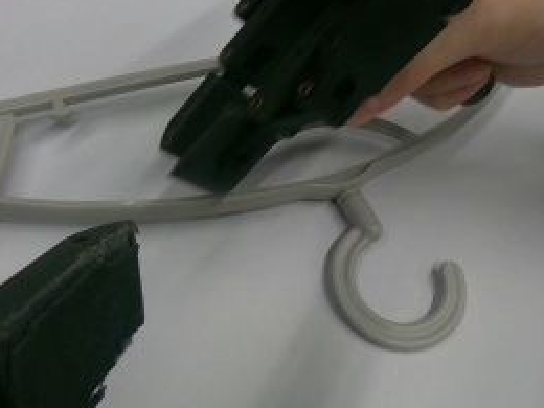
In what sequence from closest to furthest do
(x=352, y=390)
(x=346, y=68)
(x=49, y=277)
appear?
(x=49, y=277) → (x=346, y=68) → (x=352, y=390)

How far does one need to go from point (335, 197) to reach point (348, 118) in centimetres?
8.9

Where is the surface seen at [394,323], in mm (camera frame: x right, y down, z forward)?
(55, 54, 200)

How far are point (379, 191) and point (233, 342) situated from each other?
0.378 ft

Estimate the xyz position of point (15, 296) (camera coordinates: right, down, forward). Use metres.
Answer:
(-0.035, 0.013, 0.066)

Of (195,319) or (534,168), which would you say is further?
(534,168)

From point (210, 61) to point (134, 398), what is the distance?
0.636 ft

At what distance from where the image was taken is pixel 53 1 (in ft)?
1.058

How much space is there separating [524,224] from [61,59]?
0.289 m

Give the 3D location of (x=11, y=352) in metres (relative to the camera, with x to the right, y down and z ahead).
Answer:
(-0.032, 0.018, 0.060)

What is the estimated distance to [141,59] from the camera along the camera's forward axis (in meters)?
0.296

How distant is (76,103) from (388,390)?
221mm

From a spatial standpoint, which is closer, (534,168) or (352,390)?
(352,390)

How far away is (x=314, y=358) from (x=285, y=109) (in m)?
0.103

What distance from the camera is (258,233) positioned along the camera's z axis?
225 mm

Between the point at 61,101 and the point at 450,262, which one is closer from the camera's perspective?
the point at 450,262

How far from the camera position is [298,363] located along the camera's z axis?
0.188 metres

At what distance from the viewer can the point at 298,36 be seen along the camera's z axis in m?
0.188

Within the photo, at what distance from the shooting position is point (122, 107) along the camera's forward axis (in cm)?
26.8

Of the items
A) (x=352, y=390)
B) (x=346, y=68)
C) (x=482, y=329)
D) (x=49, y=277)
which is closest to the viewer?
(x=49, y=277)

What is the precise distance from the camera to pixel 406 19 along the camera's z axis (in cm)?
14.0

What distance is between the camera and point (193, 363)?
0.607 ft

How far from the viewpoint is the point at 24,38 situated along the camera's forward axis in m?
0.296
